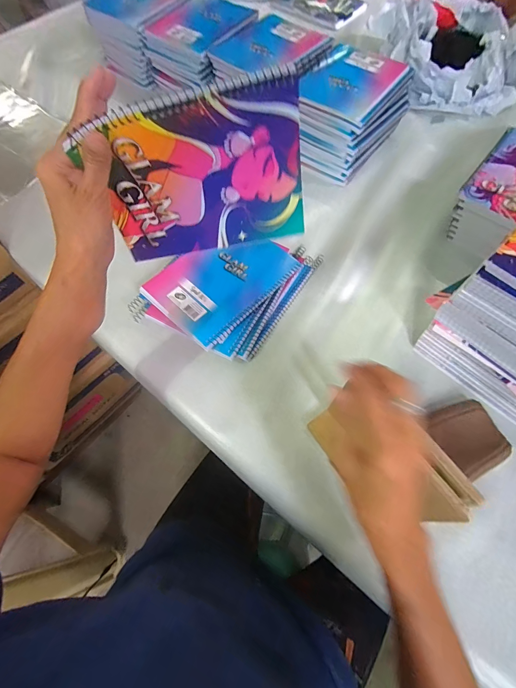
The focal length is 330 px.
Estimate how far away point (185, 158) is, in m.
0.31
